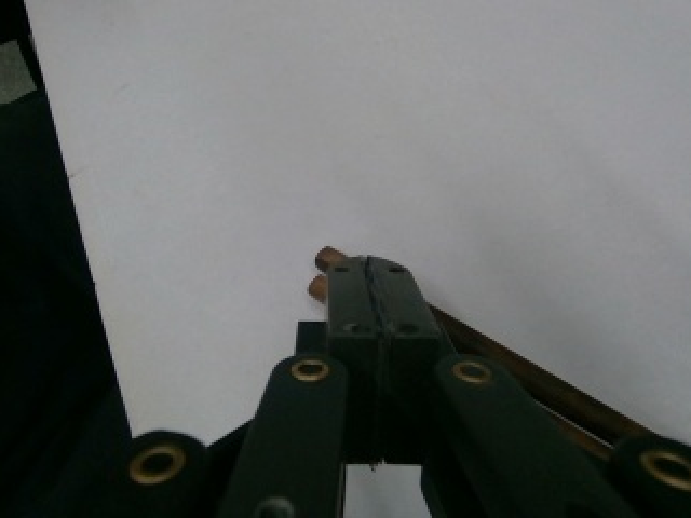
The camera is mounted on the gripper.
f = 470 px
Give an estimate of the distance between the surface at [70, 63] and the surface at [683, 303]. It's about 24.5 cm.
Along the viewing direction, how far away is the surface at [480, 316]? It's roughly 13.0 cm from the lens.
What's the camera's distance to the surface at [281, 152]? Around 16.4 cm.
